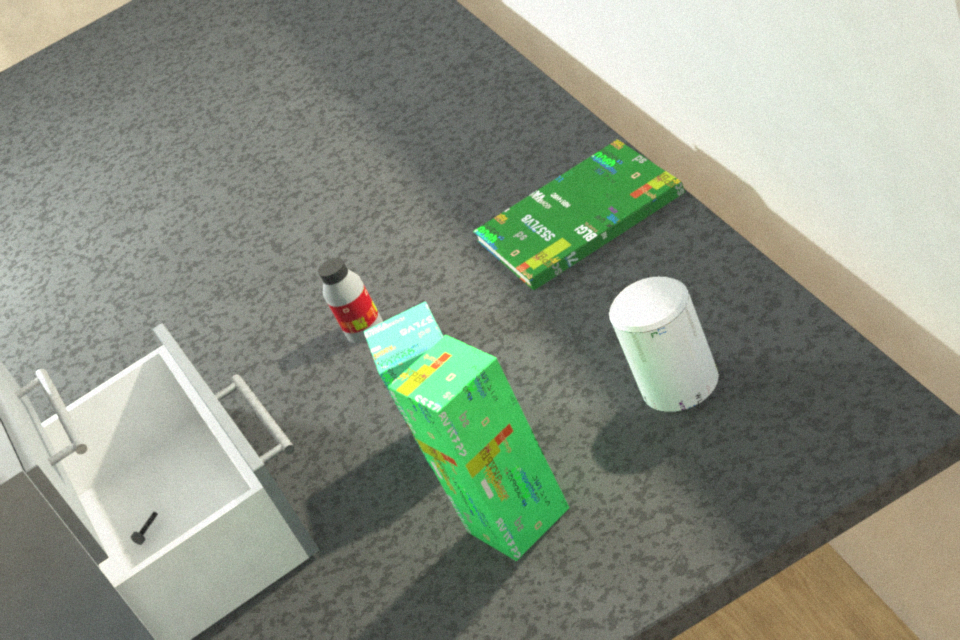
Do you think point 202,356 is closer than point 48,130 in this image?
Yes

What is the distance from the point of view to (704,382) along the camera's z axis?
4.651ft

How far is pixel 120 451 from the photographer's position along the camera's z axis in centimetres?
166.4

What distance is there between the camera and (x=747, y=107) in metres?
1.553

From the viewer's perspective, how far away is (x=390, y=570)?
4.642 ft

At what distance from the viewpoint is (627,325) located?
137.7 centimetres

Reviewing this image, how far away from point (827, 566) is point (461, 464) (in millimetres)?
1047

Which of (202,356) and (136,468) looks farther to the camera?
(202,356)

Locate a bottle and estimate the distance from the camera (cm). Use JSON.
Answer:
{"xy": [348, 300], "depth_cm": 166.5}

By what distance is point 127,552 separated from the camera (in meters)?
1.561

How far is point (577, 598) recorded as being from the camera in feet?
4.287

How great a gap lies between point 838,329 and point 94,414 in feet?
2.530

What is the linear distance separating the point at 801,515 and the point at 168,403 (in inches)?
28.28

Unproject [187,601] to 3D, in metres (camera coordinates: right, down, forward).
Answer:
(-0.268, 0.258, 1.416)

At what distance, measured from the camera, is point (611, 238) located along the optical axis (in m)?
1.672

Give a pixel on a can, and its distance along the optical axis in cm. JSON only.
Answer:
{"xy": [664, 344], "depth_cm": 137.7}

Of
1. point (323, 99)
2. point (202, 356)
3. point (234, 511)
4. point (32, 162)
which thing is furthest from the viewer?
point (32, 162)

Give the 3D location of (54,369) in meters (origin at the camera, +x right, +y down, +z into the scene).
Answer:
(-0.522, 0.061, 1.894)

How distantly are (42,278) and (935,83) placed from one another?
1.319 m
